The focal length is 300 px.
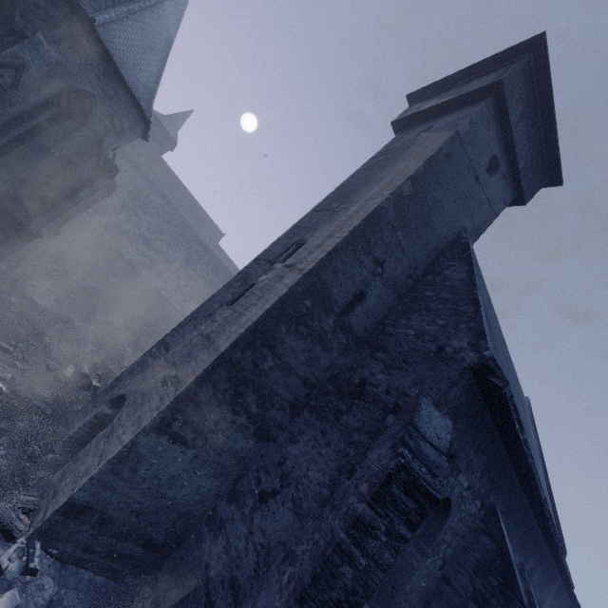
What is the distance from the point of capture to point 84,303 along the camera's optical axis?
50.5 feet

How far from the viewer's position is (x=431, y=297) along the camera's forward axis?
24.2ft

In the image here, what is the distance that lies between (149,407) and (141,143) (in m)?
39.6

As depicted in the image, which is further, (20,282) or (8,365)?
(20,282)

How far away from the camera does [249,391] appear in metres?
6.17

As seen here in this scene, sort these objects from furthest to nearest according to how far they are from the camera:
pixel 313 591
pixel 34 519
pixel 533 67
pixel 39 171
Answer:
pixel 39 171
pixel 533 67
pixel 34 519
pixel 313 591

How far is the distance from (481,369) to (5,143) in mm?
13647

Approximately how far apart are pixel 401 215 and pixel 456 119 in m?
3.71

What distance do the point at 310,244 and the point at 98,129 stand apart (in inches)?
330

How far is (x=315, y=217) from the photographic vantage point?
29.1 ft

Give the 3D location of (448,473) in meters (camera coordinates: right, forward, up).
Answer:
(2.86, 6.01, -3.35)

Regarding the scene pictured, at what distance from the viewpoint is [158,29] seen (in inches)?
413

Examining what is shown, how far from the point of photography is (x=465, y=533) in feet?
22.6

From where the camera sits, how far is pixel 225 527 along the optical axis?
5.80m

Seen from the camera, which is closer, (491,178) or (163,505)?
(163,505)

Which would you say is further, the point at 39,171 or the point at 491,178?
the point at 39,171

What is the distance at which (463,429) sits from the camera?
594 centimetres

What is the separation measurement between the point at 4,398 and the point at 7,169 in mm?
7178

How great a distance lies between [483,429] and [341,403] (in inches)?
117

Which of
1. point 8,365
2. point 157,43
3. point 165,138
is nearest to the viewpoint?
point 8,365

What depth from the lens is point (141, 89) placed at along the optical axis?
10.2 m

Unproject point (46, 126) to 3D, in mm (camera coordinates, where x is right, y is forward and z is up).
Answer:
(-7888, 9297, 5418)

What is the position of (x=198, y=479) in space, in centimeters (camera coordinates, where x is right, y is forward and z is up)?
(-208, 597, -344)
